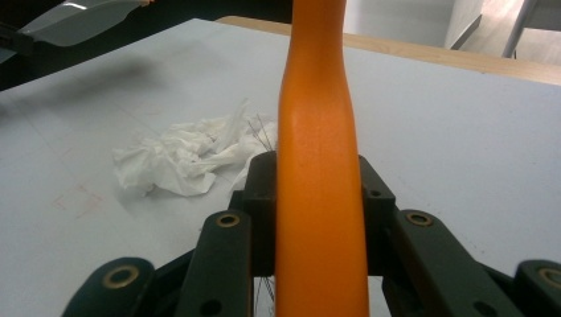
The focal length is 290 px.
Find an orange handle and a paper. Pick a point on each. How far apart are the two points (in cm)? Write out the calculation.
Orange handle: at (320, 264), depth ≈ 6.8 cm
Paper: at (172, 161), depth ≈ 24.3 cm
Gap in the image plane ≈ 10.3 cm
Depth gap = 24.3 - 6.8 = 17.5 cm
Distance = √(gap in the image plane² + depth gap²) = √(10.3² + 17.5²) = 20.3 cm
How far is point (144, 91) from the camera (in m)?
0.412
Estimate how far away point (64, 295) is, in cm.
19.2
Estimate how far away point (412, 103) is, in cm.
31.0
